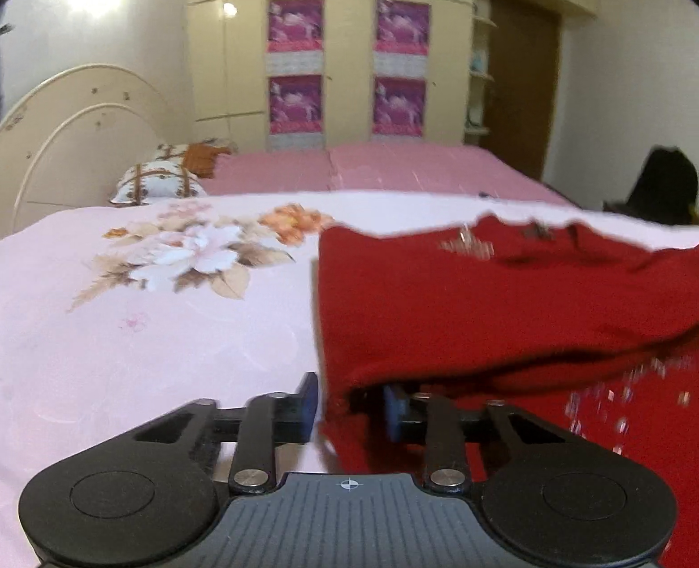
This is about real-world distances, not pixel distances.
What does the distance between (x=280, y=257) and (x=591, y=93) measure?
341.3 cm

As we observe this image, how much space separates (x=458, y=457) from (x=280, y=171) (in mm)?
1604

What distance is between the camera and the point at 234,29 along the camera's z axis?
5.700ft

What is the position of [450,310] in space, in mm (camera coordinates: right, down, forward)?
(53, 14, 172)

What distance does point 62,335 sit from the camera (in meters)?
0.168

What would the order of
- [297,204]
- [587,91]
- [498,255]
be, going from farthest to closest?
[587,91]
[297,204]
[498,255]

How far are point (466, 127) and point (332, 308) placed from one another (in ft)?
9.435

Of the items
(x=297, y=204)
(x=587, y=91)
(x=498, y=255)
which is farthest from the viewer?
(x=587, y=91)

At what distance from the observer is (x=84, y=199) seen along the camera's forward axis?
975 millimetres

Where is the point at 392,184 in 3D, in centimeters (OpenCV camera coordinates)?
(14.9, -35.0, 113.7)

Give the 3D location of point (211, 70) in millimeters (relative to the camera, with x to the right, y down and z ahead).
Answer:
(-966, -1526, 1891)

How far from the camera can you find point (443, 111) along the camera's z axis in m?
2.267

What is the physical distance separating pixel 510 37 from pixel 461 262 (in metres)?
3.294

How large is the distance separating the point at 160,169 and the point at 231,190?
32.1cm

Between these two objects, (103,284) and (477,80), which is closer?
(103,284)

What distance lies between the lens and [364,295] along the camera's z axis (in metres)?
0.193

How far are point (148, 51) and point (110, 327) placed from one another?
6.539 feet

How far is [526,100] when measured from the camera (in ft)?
8.429

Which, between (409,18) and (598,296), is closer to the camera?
(598,296)

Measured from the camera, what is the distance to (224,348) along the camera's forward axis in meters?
0.178

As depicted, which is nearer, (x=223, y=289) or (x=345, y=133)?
(x=223, y=289)

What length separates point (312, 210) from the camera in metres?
0.334

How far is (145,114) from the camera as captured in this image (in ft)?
4.499
